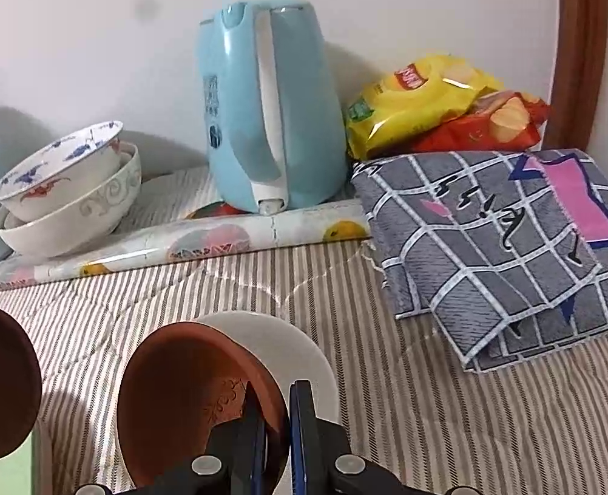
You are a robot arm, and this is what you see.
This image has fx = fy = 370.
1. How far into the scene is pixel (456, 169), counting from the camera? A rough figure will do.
29 cm
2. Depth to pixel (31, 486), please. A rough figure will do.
15 cm
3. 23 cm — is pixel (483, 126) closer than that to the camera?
no
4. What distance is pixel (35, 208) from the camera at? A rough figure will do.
30 cm
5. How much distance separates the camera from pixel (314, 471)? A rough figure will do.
7 cm
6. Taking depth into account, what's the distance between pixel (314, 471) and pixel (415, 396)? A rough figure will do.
18 cm
